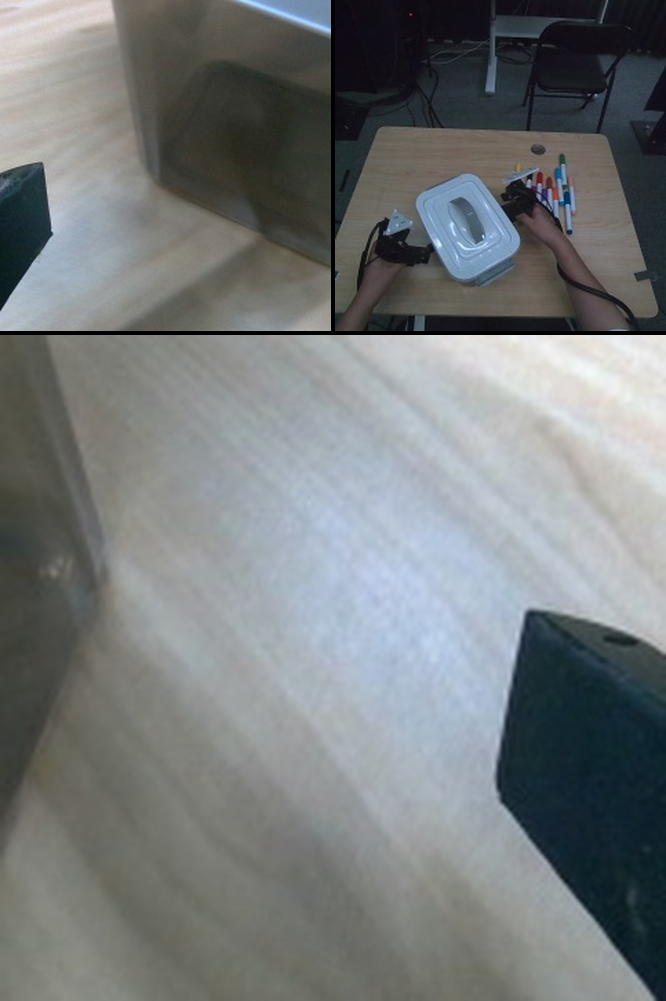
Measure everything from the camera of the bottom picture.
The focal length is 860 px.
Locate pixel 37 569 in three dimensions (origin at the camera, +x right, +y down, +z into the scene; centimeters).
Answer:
(-5.9, -2.0, 16.4)

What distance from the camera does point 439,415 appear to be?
176 millimetres

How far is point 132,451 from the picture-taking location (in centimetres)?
17.5

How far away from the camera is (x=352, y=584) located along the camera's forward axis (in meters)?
0.161

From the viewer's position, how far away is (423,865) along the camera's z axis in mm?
141

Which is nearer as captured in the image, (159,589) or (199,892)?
(199,892)

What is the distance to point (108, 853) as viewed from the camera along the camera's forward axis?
142mm

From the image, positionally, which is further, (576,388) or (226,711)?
(576,388)

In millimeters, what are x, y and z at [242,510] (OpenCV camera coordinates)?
(-18, -31, 169)

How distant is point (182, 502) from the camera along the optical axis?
6.68 inches

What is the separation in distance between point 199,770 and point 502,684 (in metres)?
0.053

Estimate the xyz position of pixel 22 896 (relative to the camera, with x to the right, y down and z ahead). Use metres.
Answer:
(-0.052, 0.039, 0.139)

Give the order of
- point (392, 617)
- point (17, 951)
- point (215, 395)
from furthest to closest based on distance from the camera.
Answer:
point (215, 395) → point (392, 617) → point (17, 951)

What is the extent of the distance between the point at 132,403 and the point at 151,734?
0.254 ft

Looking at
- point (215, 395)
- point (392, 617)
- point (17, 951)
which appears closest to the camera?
point (17, 951)

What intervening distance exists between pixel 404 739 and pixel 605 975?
44 millimetres

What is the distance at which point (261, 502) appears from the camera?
169 mm

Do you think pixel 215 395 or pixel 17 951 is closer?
pixel 17 951

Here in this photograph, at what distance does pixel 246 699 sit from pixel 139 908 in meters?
0.040

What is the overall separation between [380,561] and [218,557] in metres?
0.030

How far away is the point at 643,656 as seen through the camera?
9.7 cm

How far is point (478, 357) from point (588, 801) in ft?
0.378

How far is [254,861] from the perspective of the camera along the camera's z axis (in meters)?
0.141
